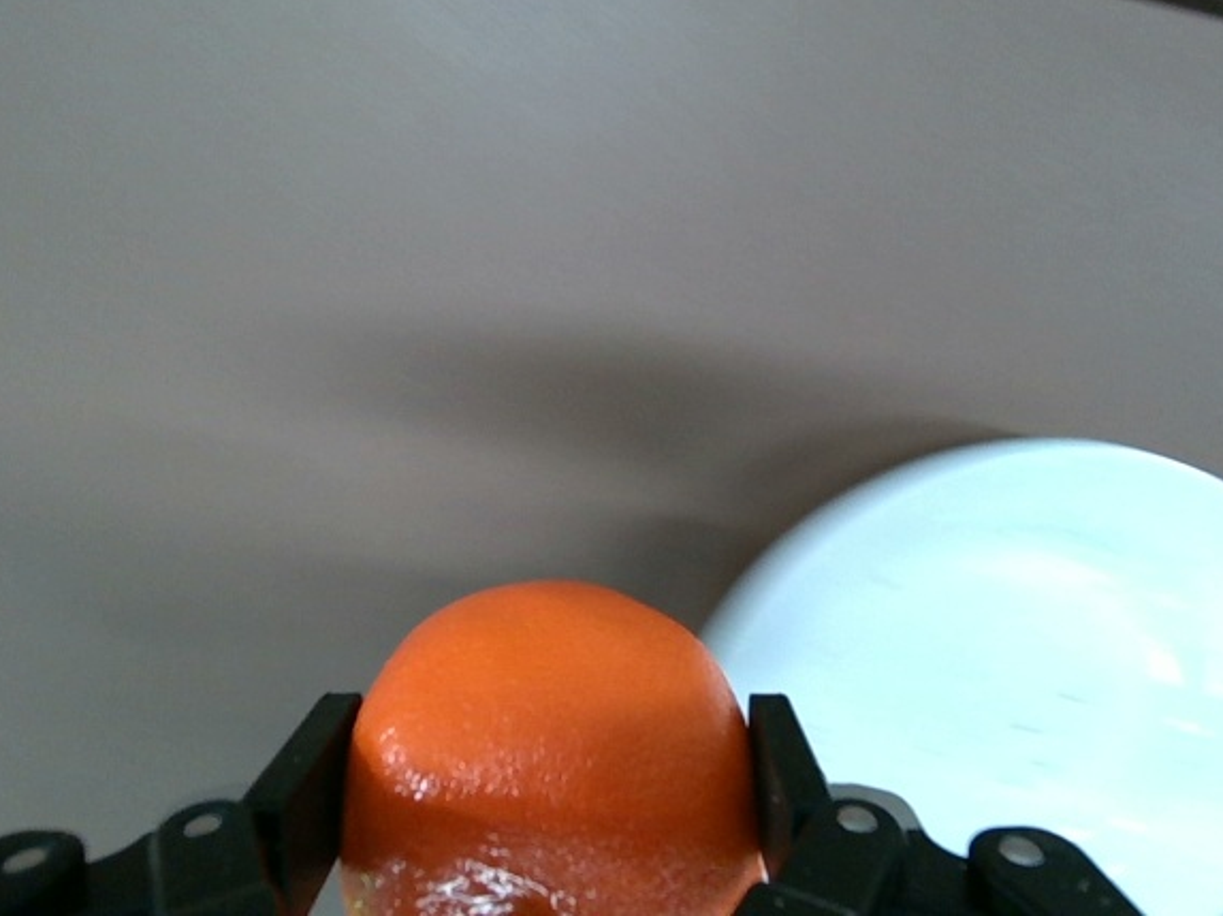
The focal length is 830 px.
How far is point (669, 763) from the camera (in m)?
0.126
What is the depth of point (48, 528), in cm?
27.5
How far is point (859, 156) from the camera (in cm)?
25.1
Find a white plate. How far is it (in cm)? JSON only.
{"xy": [1014, 633], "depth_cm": 29.1}
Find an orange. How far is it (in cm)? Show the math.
Location: (549, 761)
Endpoints: (353, 748), (748, 748)
Apparent size = 748 - 353 = 395 px
Actual size: about 6.4 cm
Depth = focal length * actual size / apparent size = 830 * 6.4 / 395 = 13.4 cm
